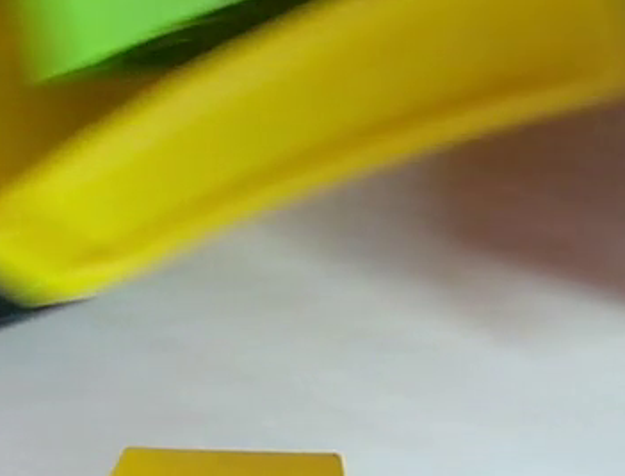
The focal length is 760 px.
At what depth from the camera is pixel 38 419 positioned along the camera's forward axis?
20.4 cm

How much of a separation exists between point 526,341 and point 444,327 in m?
0.02

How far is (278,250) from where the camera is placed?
0.15 meters

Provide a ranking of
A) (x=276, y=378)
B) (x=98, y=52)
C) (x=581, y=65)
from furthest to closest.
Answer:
1. (x=276, y=378)
2. (x=98, y=52)
3. (x=581, y=65)

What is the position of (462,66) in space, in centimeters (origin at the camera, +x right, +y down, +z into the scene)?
(1.9, -2.1, 9.0)

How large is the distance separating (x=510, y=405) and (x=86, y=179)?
85mm

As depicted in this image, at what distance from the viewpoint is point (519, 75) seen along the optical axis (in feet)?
0.29

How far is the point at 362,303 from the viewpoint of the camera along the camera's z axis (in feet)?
0.48

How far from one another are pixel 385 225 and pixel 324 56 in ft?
0.18

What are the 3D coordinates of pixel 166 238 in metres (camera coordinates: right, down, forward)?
(-0.024, 0.000, 0.123)

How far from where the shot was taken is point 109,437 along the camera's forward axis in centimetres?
19.0

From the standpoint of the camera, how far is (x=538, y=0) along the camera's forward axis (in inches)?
3.12

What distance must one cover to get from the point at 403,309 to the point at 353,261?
0.044 ft

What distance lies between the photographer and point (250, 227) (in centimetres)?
15.6

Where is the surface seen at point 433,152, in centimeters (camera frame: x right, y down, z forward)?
(2.2, -1.6, 13.4)

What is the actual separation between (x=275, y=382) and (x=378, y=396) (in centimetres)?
2.5

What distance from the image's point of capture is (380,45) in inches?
3.49

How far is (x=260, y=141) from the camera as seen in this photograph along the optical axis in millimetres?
104

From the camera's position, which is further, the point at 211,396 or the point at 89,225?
the point at 211,396

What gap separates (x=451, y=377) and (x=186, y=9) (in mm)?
81

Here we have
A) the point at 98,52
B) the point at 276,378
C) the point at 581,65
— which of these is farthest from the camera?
the point at 276,378

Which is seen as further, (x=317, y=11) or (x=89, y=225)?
(x=89, y=225)

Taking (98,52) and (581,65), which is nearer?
(581,65)
